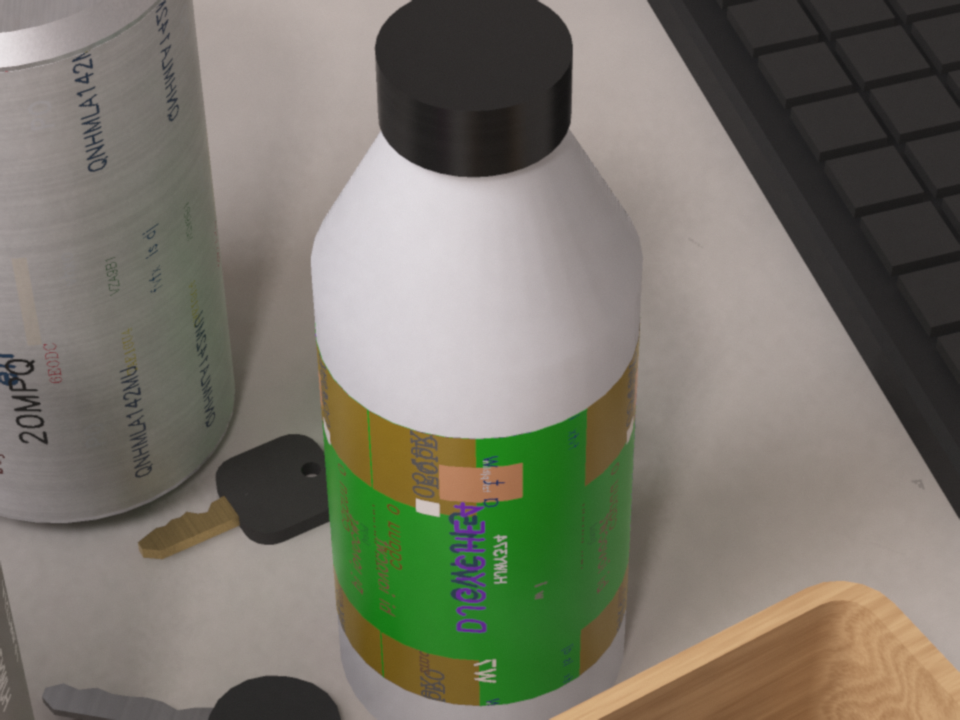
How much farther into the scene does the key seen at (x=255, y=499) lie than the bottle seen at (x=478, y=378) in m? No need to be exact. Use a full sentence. Compared with the bottle seen at (x=478, y=378), the key seen at (x=255, y=499) is farther from the lens by 0.11m.
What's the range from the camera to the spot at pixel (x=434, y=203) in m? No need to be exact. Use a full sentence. From the lens, the spot at pixel (x=434, y=203) is about 0.40m away.
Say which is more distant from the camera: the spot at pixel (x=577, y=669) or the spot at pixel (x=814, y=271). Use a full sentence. Measured from the camera, the farther of the spot at pixel (x=577, y=669) and the spot at pixel (x=814, y=271) is the spot at pixel (x=814, y=271).
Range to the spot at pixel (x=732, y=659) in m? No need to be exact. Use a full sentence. The camera sees the spot at pixel (x=732, y=659) at a depth of 0.41m.
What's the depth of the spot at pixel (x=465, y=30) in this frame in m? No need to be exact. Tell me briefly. The depth at the spot at pixel (x=465, y=30) is 0.40m.
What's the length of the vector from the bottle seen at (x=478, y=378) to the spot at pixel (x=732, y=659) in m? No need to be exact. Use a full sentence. Taking depth into account, the bottle seen at (x=478, y=378) and the spot at pixel (x=732, y=659) are 0.06m apart.
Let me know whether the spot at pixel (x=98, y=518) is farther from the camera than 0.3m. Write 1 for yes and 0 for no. 1
